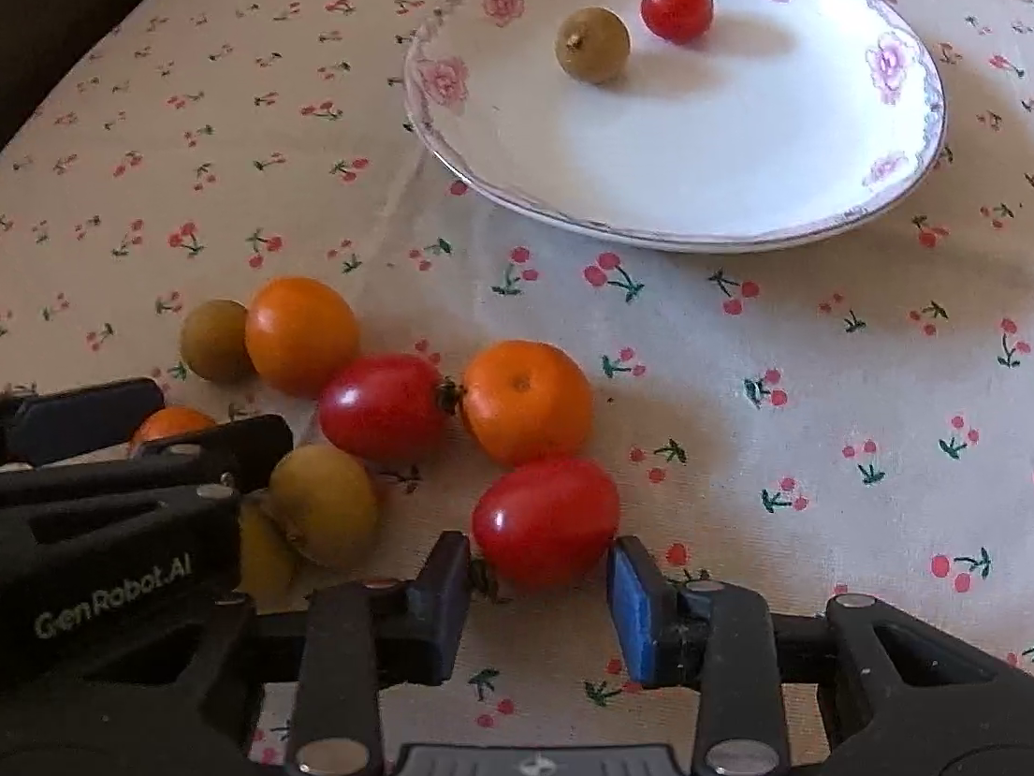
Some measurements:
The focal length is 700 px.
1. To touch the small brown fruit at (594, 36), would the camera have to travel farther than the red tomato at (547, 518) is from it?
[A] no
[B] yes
[B] yes
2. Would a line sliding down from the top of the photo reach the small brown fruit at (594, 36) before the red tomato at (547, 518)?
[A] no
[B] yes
[B] yes
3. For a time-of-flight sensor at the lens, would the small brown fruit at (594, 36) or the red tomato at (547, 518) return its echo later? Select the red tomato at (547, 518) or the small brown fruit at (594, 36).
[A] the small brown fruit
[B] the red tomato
[A] the small brown fruit
